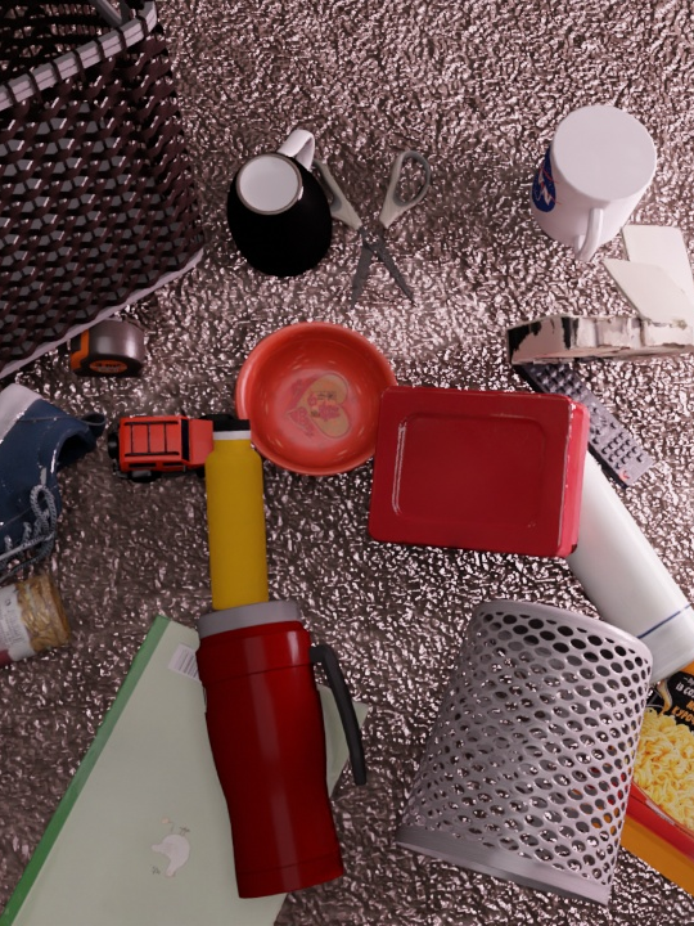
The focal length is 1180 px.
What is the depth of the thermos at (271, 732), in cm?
85.5
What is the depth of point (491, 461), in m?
0.866
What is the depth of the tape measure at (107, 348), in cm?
93.5
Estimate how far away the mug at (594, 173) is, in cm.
102.9
